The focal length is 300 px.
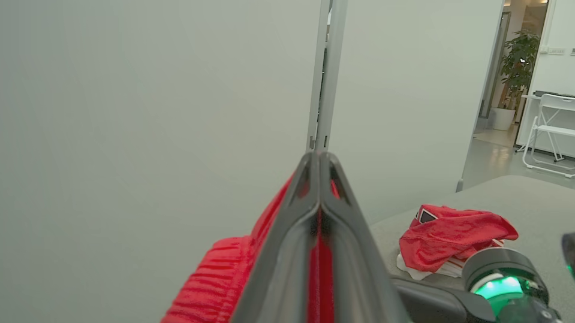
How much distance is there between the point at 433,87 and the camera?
101.9 centimetres

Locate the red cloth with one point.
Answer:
(196, 311)

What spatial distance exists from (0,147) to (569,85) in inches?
151.09

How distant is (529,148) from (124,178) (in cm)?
367.9

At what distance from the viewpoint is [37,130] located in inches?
17.61

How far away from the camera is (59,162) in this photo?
1.564 feet

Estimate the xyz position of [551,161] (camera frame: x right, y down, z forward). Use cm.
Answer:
(260.7, 0.7, 266.5)

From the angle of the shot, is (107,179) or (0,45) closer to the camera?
(0,45)

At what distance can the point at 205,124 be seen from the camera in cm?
59.3

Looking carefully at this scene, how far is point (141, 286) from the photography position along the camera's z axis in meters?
0.62

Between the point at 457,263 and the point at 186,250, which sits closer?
the point at 457,263

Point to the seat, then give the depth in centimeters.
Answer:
[532, 204], 77.7 centimeters

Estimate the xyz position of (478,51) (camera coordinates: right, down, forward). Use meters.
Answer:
(0.791, -0.456, 1.132)

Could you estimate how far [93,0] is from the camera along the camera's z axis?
0.43 metres

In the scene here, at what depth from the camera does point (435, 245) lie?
1.463 ft

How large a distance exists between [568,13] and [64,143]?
393.1 centimetres

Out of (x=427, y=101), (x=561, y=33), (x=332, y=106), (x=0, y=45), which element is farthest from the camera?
(x=561, y=33)

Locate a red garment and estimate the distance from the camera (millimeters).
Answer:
(454,235), 445 millimeters

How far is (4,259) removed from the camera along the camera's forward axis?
0.47 metres

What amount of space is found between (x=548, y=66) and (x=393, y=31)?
3068 millimetres
